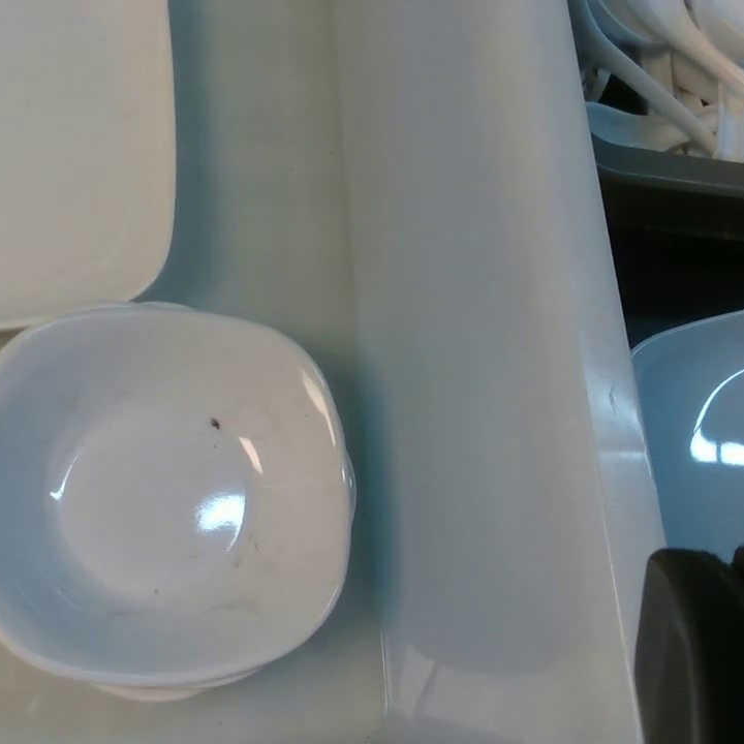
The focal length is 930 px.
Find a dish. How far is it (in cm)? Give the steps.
Location: (154, 513)
Edge pixels: (130, 695), (167, 308)
Apparent size = √((167 - 130)² + (695 - 308)²) = 389 px
Physical size ≈ 12.8 cm
Depth = focal length · physical size / apparent size = 930 · 12.8 / 389 = 30.6 cm
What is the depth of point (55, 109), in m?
0.37
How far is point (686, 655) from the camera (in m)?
0.10
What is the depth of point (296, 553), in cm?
32.6
